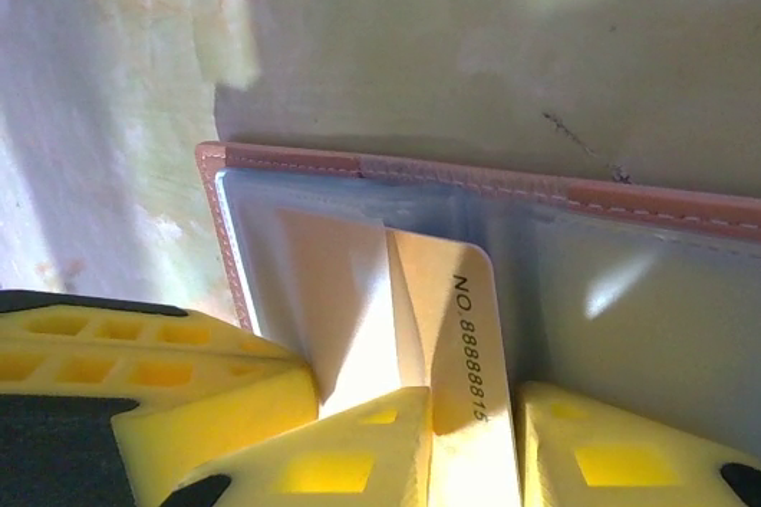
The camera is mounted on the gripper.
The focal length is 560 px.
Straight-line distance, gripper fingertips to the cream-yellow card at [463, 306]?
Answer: 23 millimetres.
